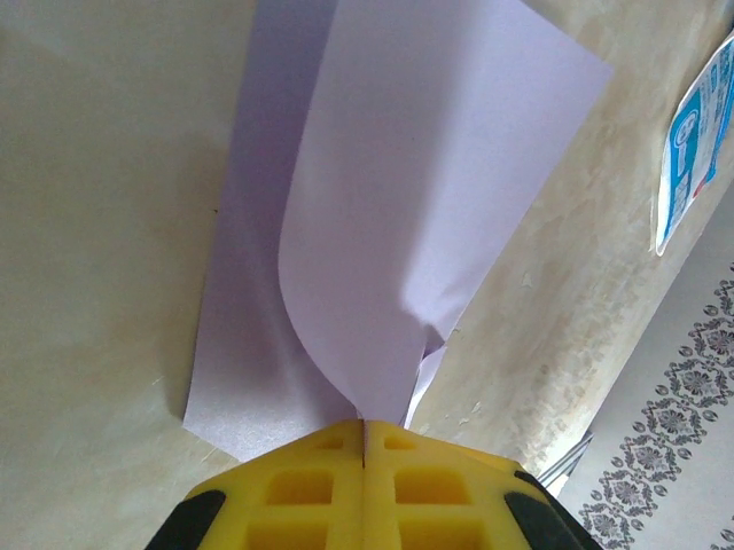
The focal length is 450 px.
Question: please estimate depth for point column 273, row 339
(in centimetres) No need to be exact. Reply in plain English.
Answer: The estimated depth of point column 273, row 339 from the camera is 10 centimetres.

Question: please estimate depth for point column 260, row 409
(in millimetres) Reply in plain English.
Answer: The z-distance from the camera to point column 260, row 409 is 110 millimetres.

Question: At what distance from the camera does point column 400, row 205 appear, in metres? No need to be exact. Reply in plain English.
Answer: From where the picture was taken, point column 400, row 205 is about 0.11 metres away.

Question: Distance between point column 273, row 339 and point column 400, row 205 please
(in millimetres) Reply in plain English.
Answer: Point column 273, row 339 and point column 400, row 205 sit about 44 millimetres from each other.

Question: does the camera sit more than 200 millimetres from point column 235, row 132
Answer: no

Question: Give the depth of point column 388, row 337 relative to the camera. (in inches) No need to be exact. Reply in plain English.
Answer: Point column 388, row 337 appears at a camera distance of 5 inches.

